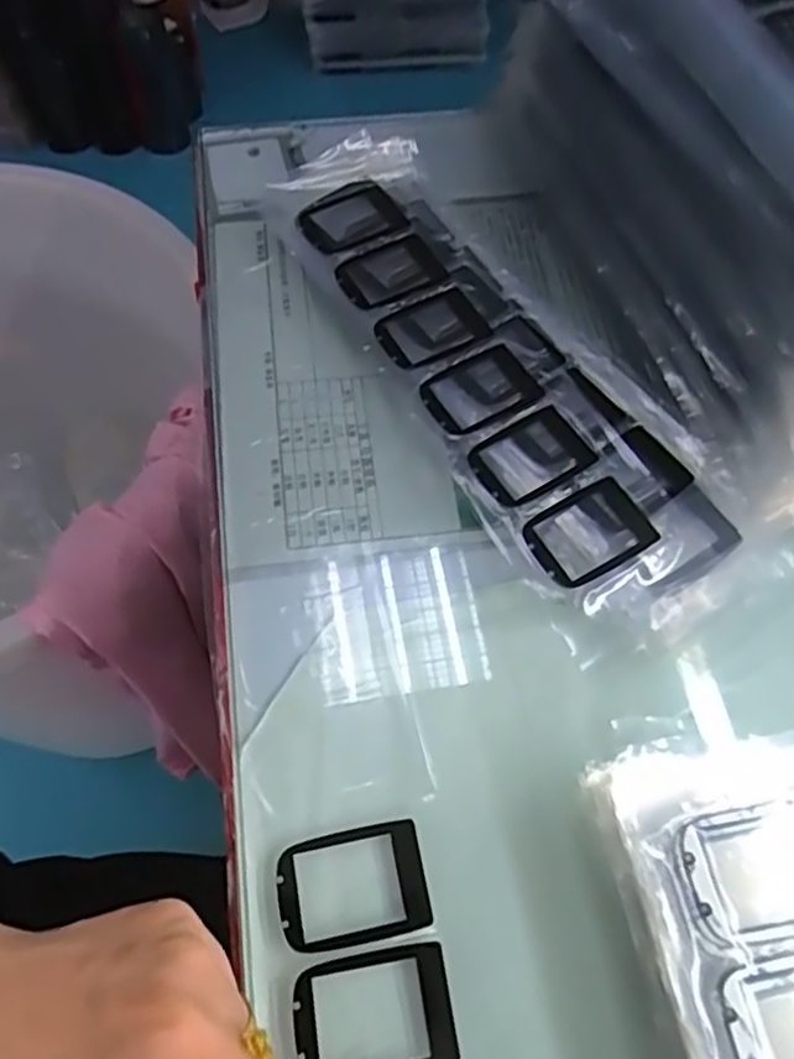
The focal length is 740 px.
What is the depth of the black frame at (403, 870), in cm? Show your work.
Edges: (277, 903), (424, 871)
Physical size ≈ 5.2 cm
Size in the image = sqrt((424 - 277)^2 + (903 - 871)^2) = 150 px
Depth = focal length * physical size / size in the image = 740 * 5.2 / 150 = 25.7 cm
